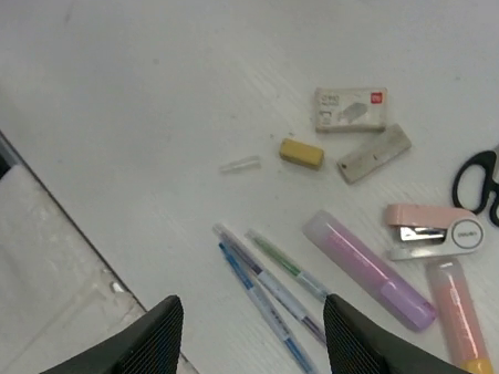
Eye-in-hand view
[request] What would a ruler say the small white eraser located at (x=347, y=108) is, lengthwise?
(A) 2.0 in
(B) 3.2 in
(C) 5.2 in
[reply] (A) 2.0 in
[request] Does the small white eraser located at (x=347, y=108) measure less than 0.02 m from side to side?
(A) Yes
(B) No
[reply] (B) No
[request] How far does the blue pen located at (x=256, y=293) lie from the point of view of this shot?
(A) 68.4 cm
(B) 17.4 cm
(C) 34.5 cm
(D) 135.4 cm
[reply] (C) 34.5 cm
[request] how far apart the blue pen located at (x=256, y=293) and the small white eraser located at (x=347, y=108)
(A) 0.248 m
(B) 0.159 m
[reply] (B) 0.159 m
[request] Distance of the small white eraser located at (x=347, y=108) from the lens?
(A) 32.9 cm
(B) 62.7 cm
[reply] (A) 32.9 cm
